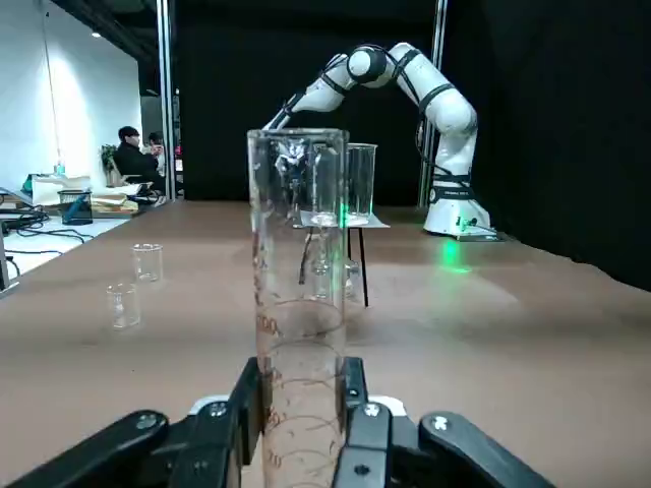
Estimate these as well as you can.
<question>Tell me the distance between the camera and the spot at column 569, row 285.</question>
<answer>76.5 cm.</answer>
<question>I need the depth offset of the spot at column 172, row 202 relative to the spot at column 248, row 235, please.</question>
<answer>55.7 cm.</answer>
<question>Between the spot at column 603, row 334 and the spot at column 225, row 122, which is at greater depth?</question>
<answer>The spot at column 225, row 122.</answer>
<question>From the camera's point of view, how much farther is the spot at column 244, row 173 than the spot at column 577, row 454?</question>
<answer>143.8 cm.</answer>
<question>Can you measure the spot at column 603, row 334 to the spot at column 172, row 202?</question>
<answer>155.7 cm.</answer>
